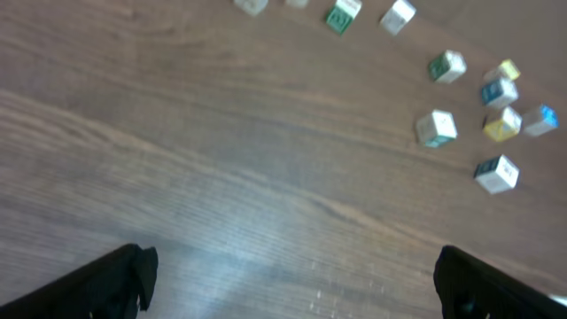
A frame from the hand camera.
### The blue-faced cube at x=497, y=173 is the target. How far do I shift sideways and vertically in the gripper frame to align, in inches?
right 10.1 inches, down 3.6 inches

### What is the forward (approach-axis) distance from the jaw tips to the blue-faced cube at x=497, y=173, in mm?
231 millimetres

